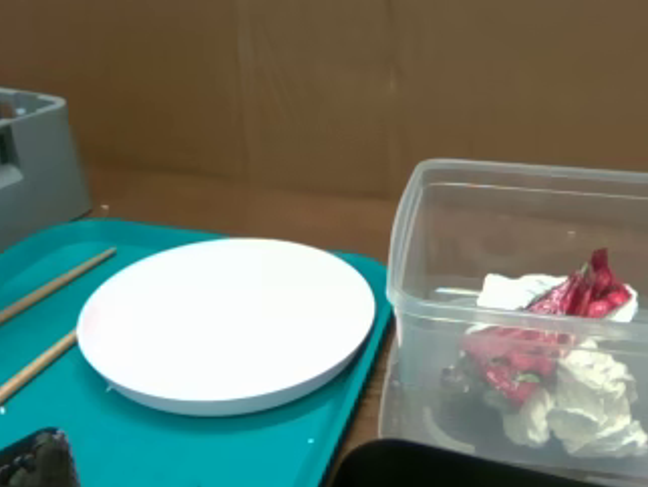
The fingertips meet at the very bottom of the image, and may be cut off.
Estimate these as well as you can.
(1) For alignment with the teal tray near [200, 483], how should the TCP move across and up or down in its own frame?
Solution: left: 91 millimeters, down: 176 millimeters
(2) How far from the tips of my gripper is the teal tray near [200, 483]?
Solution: 257 millimeters
